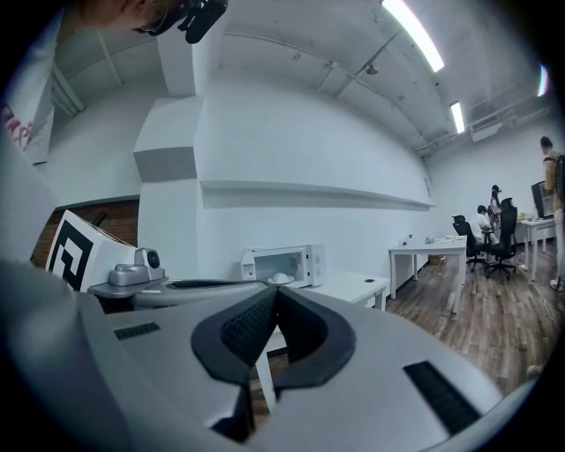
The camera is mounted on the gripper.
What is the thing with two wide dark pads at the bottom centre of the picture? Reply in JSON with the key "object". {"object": "gripper"}
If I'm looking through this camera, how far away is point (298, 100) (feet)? 4.0 ft.
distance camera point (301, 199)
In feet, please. 3.9 ft.
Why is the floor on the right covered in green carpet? It isn't; it's brown wood-look flooring.
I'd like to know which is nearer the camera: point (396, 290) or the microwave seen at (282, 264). The microwave seen at (282, 264).
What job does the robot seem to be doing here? It may be putting something into or taking something out of an open microwave, though the gripper looks empty for now.
